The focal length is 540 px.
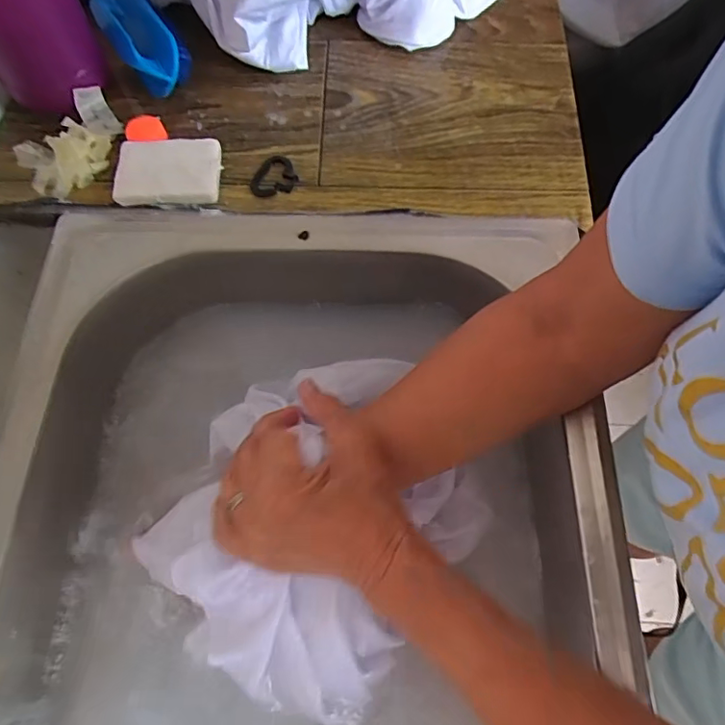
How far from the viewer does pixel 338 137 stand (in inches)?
18.03

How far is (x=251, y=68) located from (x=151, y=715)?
1.669 feet

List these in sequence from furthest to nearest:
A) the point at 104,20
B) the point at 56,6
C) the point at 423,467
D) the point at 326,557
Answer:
the point at 104,20 > the point at 56,6 > the point at 423,467 > the point at 326,557

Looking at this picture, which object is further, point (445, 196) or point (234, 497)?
point (445, 196)

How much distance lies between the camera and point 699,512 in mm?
214

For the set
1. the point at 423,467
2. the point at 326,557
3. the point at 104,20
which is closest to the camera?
the point at 326,557

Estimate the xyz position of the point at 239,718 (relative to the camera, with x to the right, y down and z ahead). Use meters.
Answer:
(-0.079, 0.229, 0.347)

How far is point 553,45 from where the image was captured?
508mm

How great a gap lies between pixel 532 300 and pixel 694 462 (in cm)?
13.3

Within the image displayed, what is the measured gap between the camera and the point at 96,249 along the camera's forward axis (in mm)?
407

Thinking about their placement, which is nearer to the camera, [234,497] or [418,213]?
[234,497]

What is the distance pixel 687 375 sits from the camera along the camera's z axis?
0.21 meters

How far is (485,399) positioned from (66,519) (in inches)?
12.72

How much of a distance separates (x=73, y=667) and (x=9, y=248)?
1.200 feet

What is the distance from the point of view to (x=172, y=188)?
0.41 m

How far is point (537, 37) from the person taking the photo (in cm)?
51.3

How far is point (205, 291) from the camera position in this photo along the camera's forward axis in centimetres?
46.3

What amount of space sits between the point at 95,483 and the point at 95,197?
0.23m

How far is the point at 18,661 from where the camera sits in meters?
0.34

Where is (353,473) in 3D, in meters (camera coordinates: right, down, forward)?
(-0.005, 0.061, 0.296)

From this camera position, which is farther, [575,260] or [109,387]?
[109,387]

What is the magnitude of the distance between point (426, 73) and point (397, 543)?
41.6 cm

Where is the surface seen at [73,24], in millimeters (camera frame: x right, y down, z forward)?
(-230, -269, 431)
